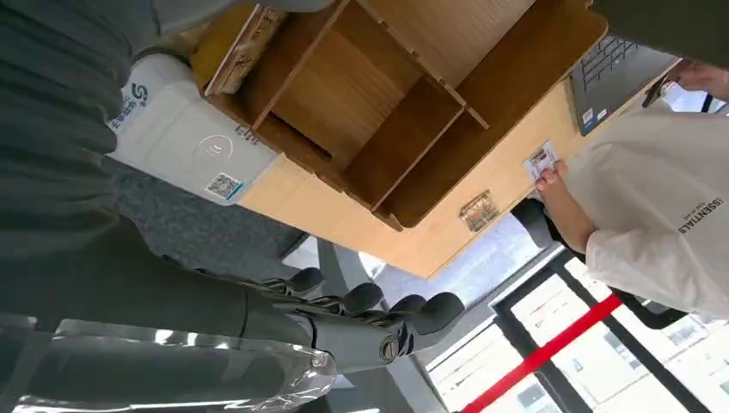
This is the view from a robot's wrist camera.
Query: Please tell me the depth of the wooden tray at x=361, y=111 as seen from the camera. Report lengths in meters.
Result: Maybe 0.287 meters.
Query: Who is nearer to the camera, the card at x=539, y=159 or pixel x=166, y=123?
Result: The nearer one is pixel x=166, y=123.
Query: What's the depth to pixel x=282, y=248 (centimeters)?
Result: Roughly 166.2 centimeters.
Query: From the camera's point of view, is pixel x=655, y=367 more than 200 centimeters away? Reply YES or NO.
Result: YES
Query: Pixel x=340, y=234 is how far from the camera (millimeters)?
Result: Around 490 millimeters.
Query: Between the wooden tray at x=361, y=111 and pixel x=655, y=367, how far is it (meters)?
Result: Roughly 3.495 meters in a straight line.
